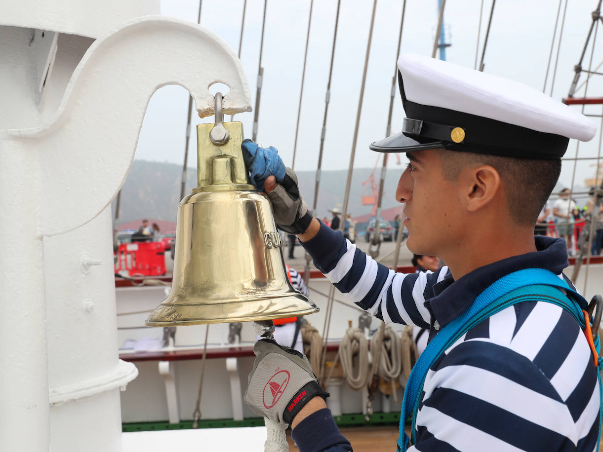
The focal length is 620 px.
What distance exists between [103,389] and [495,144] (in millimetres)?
1135

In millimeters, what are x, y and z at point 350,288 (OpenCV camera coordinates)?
(147, 188, 1852)

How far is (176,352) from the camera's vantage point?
17.5 feet

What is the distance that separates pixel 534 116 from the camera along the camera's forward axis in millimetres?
1118

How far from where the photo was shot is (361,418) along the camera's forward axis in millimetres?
5643

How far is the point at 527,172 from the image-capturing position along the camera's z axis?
1.16 metres

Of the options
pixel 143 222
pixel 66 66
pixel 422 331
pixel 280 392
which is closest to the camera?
pixel 280 392

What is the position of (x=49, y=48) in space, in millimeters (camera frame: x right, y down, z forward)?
(-567, -400, 1388)

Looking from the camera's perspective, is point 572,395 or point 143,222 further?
point 143,222

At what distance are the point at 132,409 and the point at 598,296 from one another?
5.03 meters

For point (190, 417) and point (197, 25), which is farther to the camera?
point (190, 417)

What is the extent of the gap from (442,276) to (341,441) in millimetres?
701

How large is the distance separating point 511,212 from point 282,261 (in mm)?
448

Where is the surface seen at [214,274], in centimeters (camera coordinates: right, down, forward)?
(-15, 8, 108)

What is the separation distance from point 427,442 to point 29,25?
3.69ft

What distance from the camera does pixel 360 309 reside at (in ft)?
20.1

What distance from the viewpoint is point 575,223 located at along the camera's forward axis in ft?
20.3

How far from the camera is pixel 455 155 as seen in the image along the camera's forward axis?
119 cm

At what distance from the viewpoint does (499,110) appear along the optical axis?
1.13 metres

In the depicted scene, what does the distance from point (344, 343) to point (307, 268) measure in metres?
0.73

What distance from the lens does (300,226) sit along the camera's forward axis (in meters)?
1.66

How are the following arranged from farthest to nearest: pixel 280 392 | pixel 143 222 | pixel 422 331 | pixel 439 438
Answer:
pixel 143 222
pixel 422 331
pixel 280 392
pixel 439 438
